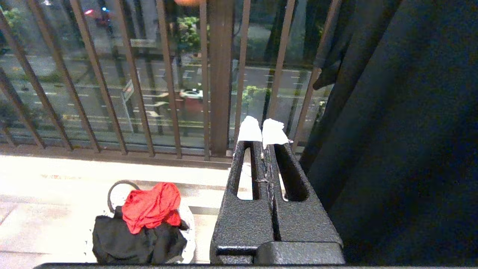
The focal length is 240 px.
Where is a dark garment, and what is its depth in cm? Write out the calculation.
Pixel: (137, 239)
Edges: (92, 236), (183, 236)
Span in the image = 183 − 92 = 91 px
Physical span ≈ 31.2 cm
Depth = focal length × physical span / span in the image = 240 × 31.2 / 91 = 82.3 cm
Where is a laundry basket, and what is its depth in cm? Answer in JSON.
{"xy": [188, 239], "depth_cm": 87.0}
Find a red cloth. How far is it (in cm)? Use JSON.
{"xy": [151, 204], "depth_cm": 87.6}
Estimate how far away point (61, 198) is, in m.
1.28
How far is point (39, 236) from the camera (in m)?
1.15
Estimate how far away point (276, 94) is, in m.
0.93
